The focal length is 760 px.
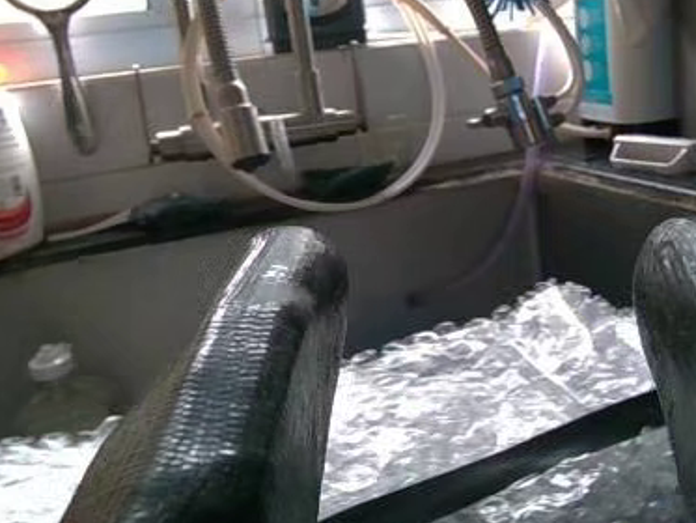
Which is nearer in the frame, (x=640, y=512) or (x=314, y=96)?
(x=640, y=512)

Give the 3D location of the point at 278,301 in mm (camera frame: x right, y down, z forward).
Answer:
(-7, 4, 81)

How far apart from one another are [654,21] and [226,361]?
25.12 inches

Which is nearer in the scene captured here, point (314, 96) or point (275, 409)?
point (275, 409)

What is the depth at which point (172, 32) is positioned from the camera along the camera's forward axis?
72.9 cm

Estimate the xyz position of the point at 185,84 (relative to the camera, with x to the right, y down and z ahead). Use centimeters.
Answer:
(-13.0, -14.4, 61.7)

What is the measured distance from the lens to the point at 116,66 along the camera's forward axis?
71.4 cm

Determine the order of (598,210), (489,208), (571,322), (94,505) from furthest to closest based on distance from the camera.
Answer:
(489,208) → (598,210) → (571,322) → (94,505)

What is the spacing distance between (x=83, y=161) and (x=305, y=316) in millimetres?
636

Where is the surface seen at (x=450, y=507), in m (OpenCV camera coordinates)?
(0.026, 0.061, 0.186)

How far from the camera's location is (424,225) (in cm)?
69.1

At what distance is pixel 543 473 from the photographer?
0.617ft

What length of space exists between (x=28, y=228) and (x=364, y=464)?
0.502 m

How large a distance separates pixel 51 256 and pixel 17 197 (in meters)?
0.054

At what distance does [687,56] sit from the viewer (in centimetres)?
59.4

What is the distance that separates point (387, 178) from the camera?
69.2 centimetres

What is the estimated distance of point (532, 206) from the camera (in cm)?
70.4

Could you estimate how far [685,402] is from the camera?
0.275 feet

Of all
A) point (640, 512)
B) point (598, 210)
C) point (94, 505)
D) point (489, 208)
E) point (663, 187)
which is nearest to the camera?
point (94, 505)

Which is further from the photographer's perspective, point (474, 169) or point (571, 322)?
point (474, 169)

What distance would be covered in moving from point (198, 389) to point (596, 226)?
23.34 inches

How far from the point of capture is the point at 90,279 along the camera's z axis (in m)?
0.624

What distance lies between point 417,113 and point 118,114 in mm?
270
